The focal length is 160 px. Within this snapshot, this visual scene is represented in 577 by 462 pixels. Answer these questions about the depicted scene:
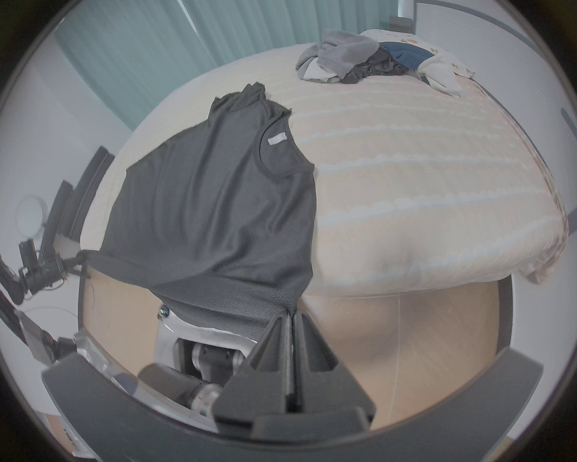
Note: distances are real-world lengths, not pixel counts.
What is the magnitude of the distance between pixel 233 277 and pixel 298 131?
259mm

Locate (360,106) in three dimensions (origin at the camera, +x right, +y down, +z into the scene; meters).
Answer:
(0.147, -0.252, 0.246)

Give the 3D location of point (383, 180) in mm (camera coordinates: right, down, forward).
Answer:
(127, -66, 180)

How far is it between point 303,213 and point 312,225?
1.9cm

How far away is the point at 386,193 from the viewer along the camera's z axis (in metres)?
0.173

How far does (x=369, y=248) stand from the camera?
0.162 m

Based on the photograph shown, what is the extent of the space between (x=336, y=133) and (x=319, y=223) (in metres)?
0.167

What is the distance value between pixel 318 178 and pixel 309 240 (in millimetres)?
91

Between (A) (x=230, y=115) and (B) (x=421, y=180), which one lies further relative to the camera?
(A) (x=230, y=115)

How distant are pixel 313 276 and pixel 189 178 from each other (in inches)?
11.30

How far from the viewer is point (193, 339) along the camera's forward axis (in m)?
0.330

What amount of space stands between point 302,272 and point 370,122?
0.919 feet

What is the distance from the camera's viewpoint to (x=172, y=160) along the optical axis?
1.018 feet

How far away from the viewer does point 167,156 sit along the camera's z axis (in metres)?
0.327

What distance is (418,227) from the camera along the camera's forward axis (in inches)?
5.92

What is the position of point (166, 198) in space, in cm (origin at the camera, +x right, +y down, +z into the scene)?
(-24.1, -6.3, 25.6)

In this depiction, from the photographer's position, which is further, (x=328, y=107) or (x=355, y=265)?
(x=328, y=107)

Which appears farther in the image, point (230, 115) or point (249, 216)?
point (230, 115)

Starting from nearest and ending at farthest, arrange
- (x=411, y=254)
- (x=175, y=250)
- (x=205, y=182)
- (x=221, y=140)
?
(x=411, y=254)
(x=175, y=250)
(x=205, y=182)
(x=221, y=140)

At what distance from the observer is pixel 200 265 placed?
18.9 centimetres

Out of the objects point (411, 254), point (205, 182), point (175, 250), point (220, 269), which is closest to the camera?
point (411, 254)

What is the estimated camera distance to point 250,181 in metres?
0.226

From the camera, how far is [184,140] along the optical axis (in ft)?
1.086
